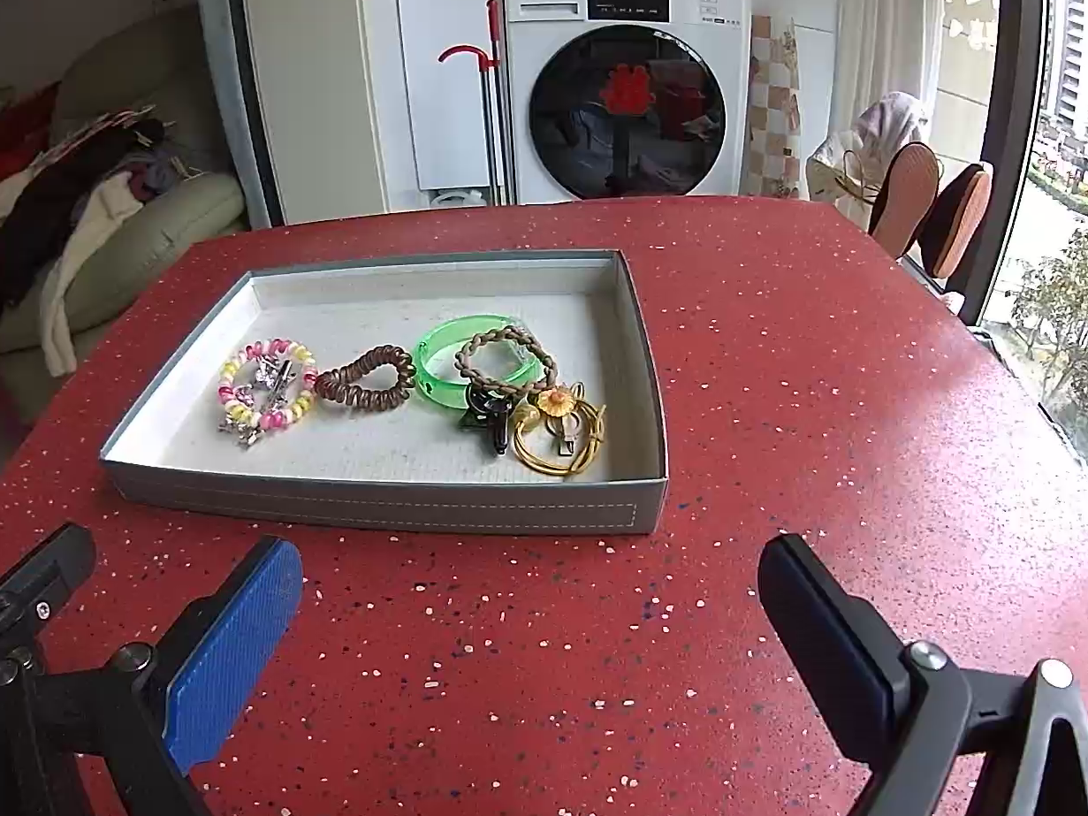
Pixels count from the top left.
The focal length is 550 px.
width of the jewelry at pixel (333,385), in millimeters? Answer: around 49 millimeters
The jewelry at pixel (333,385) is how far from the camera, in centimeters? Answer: around 28.6 centimeters
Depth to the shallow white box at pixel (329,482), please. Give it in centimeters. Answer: around 21.2 centimeters
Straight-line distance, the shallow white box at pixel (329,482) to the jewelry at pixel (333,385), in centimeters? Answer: around 8.8 centimeters
